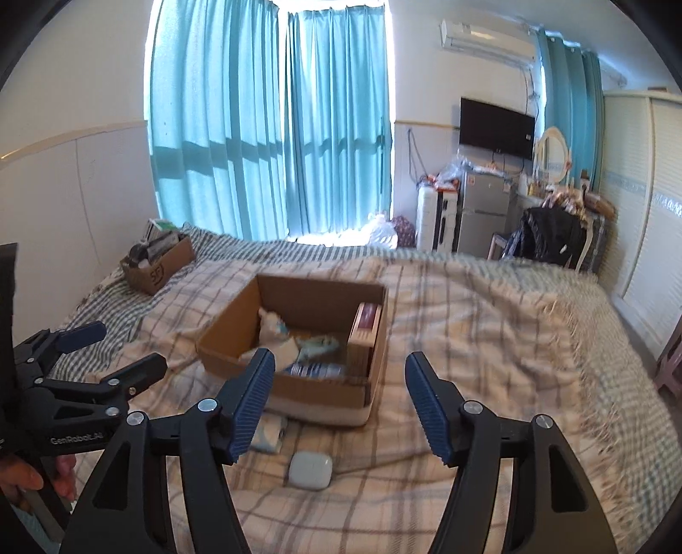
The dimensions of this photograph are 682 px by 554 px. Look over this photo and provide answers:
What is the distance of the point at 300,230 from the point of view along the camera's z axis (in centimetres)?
253.7

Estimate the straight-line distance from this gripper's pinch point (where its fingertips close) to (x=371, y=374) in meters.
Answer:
0.139

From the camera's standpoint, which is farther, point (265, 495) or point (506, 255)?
point (506, 255)

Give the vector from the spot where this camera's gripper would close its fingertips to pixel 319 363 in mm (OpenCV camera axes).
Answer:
(-29, 64, 202)

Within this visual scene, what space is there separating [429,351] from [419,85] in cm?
224.2

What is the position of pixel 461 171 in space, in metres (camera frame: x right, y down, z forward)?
(0.926, -0.881, 1.735)

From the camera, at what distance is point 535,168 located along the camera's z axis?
167.5 centimetres

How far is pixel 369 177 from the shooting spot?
89.28 inches

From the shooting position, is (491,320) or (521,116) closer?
(491,320)

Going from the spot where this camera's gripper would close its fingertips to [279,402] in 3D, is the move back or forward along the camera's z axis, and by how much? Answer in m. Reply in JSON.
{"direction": "forward", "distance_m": 0.157}

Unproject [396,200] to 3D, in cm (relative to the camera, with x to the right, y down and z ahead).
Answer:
(49.6, -76.5, 224.5)

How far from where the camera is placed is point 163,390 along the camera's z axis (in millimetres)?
337

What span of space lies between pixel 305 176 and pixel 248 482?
8.011 feet

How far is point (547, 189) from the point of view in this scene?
5.398ft

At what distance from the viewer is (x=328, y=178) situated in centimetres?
231.3

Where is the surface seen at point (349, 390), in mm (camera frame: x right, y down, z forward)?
(8, 105, 250)

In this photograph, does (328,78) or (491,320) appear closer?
(491,320)

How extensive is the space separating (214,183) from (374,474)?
1.393 metres

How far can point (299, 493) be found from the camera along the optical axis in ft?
0.720

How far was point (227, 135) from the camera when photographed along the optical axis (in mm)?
1265

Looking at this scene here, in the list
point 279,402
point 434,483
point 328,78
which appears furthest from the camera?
point 328,78

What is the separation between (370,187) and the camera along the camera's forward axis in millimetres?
2315

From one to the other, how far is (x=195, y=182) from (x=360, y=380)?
1272 millimetres

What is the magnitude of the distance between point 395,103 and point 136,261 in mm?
2170

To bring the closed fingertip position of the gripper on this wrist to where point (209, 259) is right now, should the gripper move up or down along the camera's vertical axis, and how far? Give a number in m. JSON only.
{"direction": "up", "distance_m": 0.115}

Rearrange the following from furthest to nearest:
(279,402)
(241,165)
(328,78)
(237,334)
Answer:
(328,78)
(241,165)
(237,334)
(279,402)

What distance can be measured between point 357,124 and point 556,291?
7.058 ft
